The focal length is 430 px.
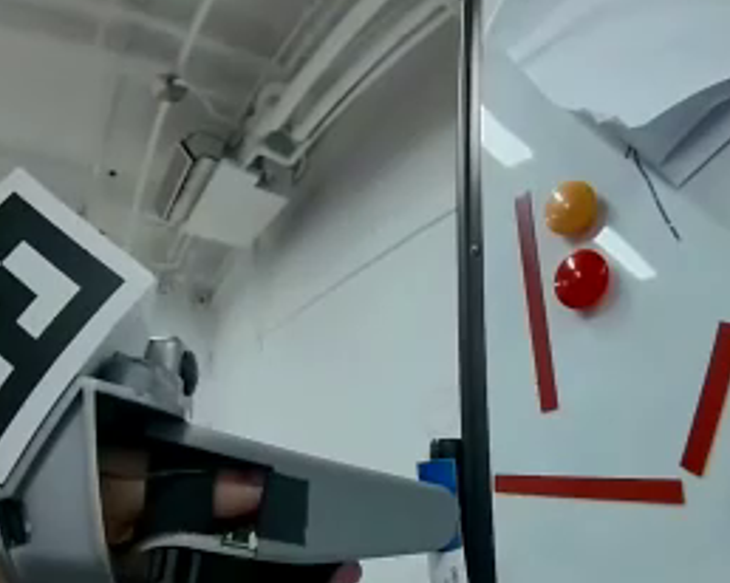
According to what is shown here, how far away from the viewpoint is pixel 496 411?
220 millimetres

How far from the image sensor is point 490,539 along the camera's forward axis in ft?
0.653

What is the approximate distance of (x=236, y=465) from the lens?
12.1 centimetres

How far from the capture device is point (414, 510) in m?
0.133

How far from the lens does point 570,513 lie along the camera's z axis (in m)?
0.164

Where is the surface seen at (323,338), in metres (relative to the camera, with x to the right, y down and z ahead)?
(-0.243, 0.266, 2.630)

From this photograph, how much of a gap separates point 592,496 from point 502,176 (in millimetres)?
197

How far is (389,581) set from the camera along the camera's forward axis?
1483mm

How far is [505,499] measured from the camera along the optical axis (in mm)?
198

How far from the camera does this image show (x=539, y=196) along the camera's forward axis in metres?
0.235

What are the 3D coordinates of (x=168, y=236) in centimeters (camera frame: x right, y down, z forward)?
(-183.9, -55.9, 430.8)

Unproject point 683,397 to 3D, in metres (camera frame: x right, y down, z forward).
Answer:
(0.125, 0.037, 0.135)

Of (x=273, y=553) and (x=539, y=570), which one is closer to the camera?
(x=273, y=553)

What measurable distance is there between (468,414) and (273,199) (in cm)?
316.7

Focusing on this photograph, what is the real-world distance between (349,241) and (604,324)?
245.5 centimetres

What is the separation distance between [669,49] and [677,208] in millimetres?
95

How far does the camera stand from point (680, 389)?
138mm

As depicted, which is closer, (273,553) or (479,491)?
(273,553)

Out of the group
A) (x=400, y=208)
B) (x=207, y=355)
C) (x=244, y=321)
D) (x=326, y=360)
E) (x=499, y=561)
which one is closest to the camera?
(x=499, y=561)

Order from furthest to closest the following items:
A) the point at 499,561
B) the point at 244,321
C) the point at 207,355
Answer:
the point at 207,355
the point at 244,321
the point at 499,561

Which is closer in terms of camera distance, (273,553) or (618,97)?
(273,553)

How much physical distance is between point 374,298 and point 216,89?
1.690m

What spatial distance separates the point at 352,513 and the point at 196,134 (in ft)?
10.680
